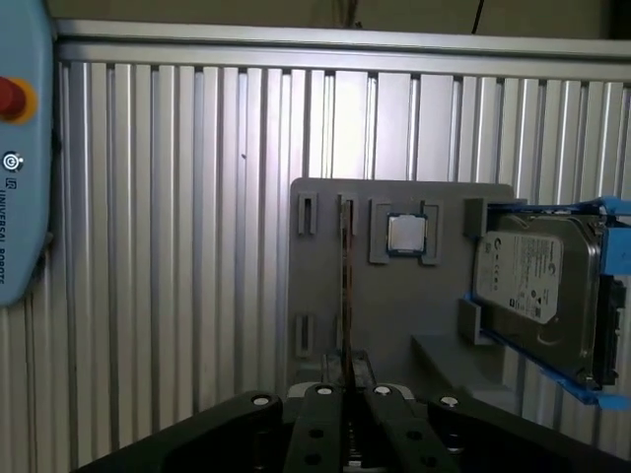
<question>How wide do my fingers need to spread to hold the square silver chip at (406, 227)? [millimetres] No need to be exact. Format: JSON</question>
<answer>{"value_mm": 34}</answer>
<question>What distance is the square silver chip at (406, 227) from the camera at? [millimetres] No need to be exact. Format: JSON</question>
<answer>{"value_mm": 345}</answer>
